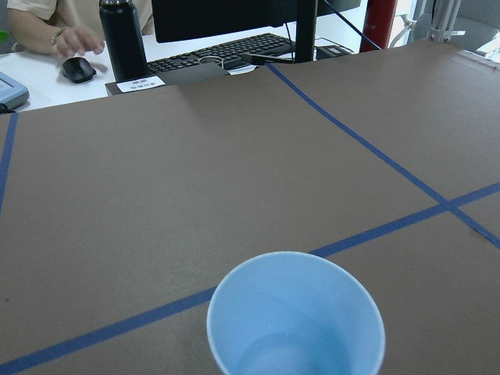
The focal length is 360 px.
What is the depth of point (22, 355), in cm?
23.3
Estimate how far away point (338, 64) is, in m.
0.662
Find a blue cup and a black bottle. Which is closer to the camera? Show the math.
Blue cup: at (291, 314), depth ~ 21.0 cm
Black bottle: at (119, 13), depth ~ 66.7 cm
Compare the depths: 21.0 < 66.7
Answer: blue cup
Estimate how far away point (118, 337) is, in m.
0.242
